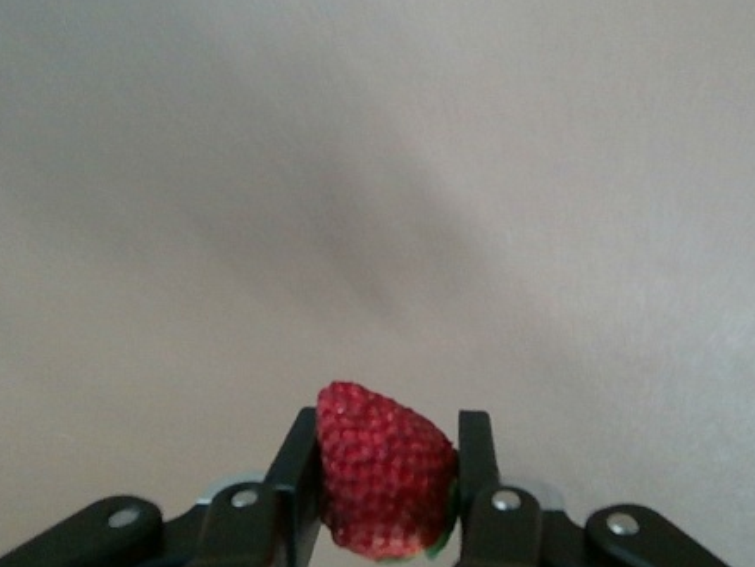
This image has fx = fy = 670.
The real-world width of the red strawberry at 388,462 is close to 2.6 cm.
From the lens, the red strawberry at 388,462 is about 12.9 cm away.
